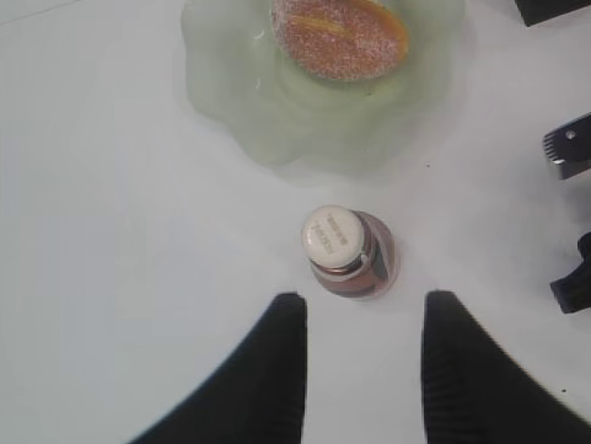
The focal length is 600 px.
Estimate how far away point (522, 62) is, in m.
0.493
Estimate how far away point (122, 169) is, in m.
0.512
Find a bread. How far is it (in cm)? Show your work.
Pixel: (342, 36)
Edges: (273, 23), (407, 50)
Size in the image = √((407 − 273)² + (50 − 23)²) = 137 px
Actual size ≈ 10.7 cm
Depth = focal length × actual size ÷ size in the image = 600 × 10.7 ÷ 137 = 46.9 cm
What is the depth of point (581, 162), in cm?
32.6
